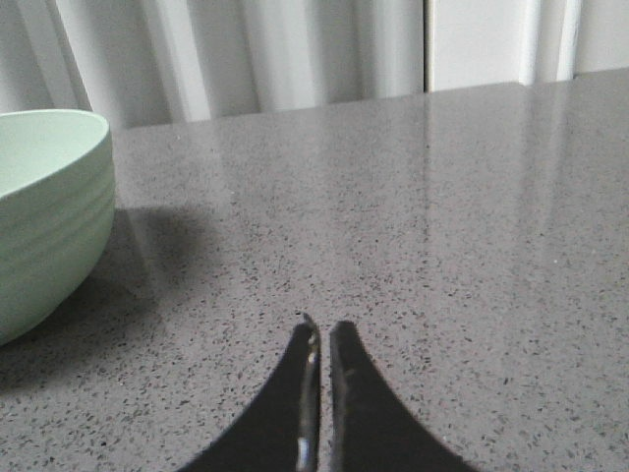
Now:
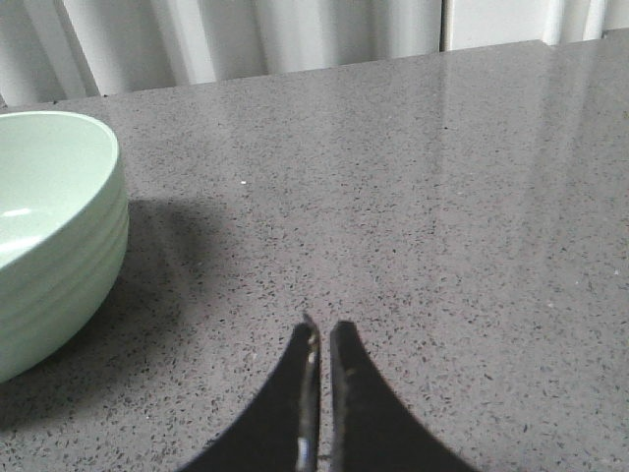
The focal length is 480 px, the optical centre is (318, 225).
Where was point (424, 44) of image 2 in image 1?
[407, 88]
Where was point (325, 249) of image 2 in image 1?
[309, 241]
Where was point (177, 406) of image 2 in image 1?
[152, 374]
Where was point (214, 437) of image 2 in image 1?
[189, 398]
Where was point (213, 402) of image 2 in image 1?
[190, 369]
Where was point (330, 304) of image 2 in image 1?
[312, 285]
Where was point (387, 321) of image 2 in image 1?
[368, 296]
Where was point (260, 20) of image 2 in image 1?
[254, 63]
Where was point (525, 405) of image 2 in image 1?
[505, 361]
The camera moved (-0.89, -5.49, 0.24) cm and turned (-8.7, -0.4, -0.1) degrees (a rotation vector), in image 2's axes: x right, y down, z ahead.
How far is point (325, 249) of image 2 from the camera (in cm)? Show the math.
In image 1: (309, 241)
Lens distortion: small
Without the rotation = (309, 241) rotated by (8.7, 0.4, 0.1) degrees = (312, 168)
Shift in y = 168 - 249 = -81 px
Pixels from centre = 168 - 225 = -57 px
Depth = (focal length * move down - pixels from centre * move ahead) / shift = (480 * (-5.49) - (-57) * 0.24) / (-81) = (-2635.2 - (-13.68)) / (-81) = -2621.52 / (-81) = 32.4 cm
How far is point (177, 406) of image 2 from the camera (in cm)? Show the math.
In image 1: (152, 374)
Lens distortion: small
Without the rotation = (152, 374) rotated by (8.7, 0.4, 0.1) degrees = (161, 297)
Shift in y = 297 - 406 = -109 px
Pixels from centre = 297 - 225 = 72 px
Depth = (focal length * move down - pixels from centre * move ahead) / shift = (480 * (-5.49) - 72 * 0.24) / (-109) = (-2635.2 - 17.28) / (-109) = -2652.48 / (-109) = 24.3 cm
